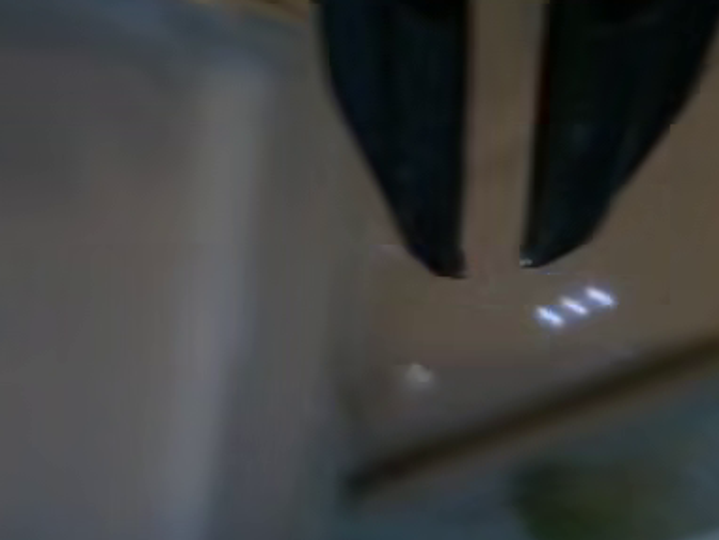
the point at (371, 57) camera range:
7.8 centimeters
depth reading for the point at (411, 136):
8.2 centimeters
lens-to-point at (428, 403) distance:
82.3 centimeters
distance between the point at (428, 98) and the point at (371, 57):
0.7 centimeters
